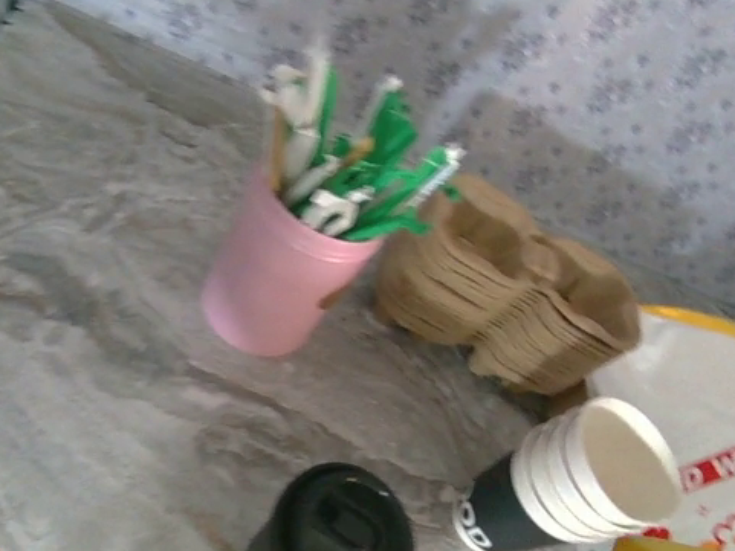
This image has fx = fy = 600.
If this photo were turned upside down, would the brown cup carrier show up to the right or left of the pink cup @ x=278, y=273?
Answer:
left
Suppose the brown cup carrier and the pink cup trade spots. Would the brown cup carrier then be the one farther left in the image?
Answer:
yes
